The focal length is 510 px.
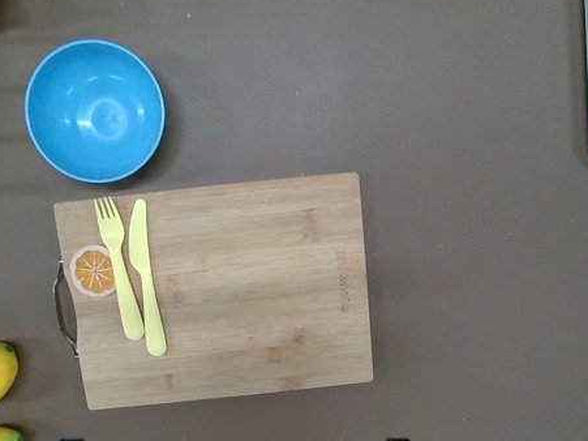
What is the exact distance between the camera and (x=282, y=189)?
21.51 inches

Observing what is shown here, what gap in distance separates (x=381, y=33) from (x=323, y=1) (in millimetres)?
69

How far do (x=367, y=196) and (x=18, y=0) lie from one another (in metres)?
0.42

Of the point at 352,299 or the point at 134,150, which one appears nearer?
the point at 134,150

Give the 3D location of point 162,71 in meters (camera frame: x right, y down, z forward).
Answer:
(-0.140, -0.158, 0.542)

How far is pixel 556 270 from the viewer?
590 mm

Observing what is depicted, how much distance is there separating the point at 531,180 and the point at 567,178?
42mm

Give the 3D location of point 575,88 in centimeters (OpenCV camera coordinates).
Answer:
(30.8, -14.4, 57.7)

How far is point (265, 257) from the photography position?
1.805 feet

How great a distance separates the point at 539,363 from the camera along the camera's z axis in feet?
1.96

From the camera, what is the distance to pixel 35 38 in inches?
20.85

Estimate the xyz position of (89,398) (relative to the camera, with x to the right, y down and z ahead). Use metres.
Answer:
(-0.232, 0.202, 0.547)

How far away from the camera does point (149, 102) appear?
0.52m

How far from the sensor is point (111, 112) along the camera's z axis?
1.733ft

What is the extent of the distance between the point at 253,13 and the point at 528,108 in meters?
0.32

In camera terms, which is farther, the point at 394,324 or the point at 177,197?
the point at 394,324

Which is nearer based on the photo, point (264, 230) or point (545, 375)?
point (264, 230)

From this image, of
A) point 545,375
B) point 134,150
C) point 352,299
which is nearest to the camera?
point 134,150

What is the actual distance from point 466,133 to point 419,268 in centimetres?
15.6

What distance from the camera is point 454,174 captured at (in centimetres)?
57.4

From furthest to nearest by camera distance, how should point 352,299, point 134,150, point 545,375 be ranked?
point 545,375 → point 352,299 → point 134,150

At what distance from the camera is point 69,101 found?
513mm

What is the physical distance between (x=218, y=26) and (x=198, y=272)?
0.26 m
